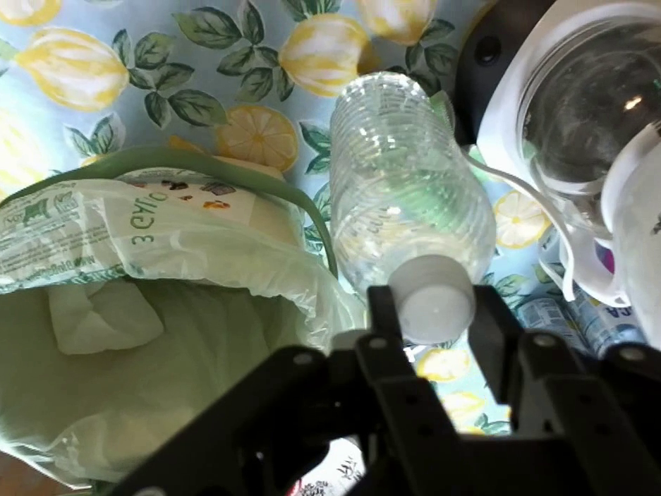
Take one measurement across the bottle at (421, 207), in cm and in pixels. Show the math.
Actual size ≈ 6.3 cm
Endpoints: (332, 211), (490, 205)
Size in the image = √((490 - 332)² + (211 - 205)²) = 158 px
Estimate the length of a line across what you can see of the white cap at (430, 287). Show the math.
Actual size ≈ 2.9 cm
Endpoints: (422, 256), (446, 342)
Size in the image = √((446 - 422)² + (342 - 256)²) = 89 px
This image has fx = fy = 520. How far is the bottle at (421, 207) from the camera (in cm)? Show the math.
Depth = focal length × actual size / size in the image = 520 × 6.3 / 158 = 20.7 cm
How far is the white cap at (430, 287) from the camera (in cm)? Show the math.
Depth = focal length × actual size / size in the image = 520 × 2.9 / 89 = 16.9 cm
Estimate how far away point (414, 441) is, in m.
0.086
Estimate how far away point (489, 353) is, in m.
0.147
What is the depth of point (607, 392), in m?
0.099
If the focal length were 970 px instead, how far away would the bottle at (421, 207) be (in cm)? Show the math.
Depth = focal length × actual size / size in the image = 970 × 6.3 / 158 = 38.7 cm
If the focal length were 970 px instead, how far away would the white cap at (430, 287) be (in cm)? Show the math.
Depth = focal length × actual size / size in the image = 970 × 2.9 / 89 = 31.6 cm
